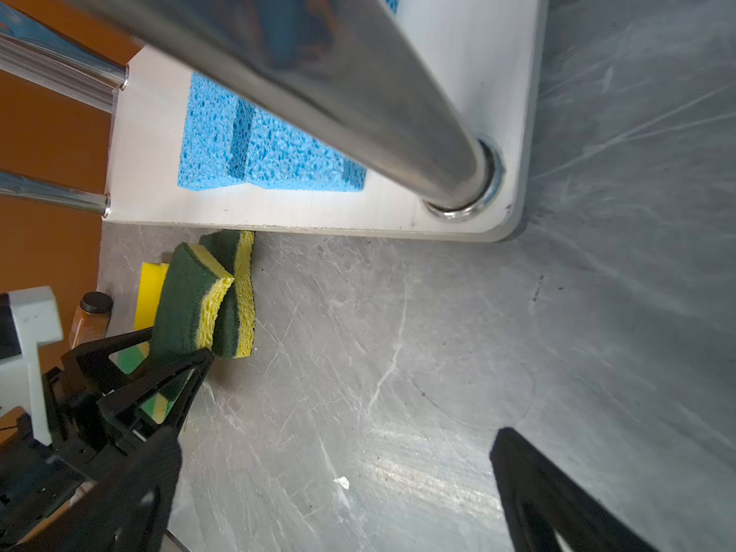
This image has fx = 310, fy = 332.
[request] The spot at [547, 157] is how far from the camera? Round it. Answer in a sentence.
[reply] The spot at [547, 157] sits about 0.16 metres away.
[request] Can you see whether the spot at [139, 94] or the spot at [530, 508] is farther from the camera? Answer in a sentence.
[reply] The spot at [139, 94] sits farther back.
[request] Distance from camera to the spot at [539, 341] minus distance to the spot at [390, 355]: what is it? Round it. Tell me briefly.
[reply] -0.04 metres.
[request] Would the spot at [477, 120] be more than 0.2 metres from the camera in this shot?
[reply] Nope
